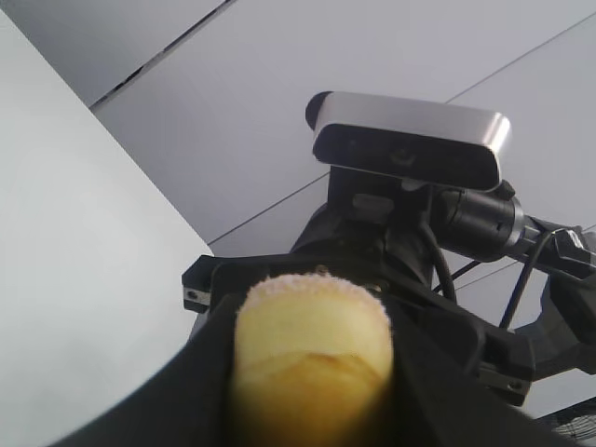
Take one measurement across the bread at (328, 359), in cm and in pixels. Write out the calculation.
Real size: about 3.0 cm
Edge pixels: (234, 359), (393, 359)
Size in pixels = 393 - 234 = 159 px
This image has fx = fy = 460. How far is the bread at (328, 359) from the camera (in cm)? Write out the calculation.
Distance from the camera = focal length * real size / size in pixels = 460 * 3.0 / 159 = 8.7 cm
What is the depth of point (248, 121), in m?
0.830
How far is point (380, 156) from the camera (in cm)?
20.5
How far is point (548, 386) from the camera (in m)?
1.076
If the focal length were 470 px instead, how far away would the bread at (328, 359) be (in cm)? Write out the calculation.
Distance from the camera = focal length * real size / size in pixels = 470 * 3.0 / 159 = 8.9 cm
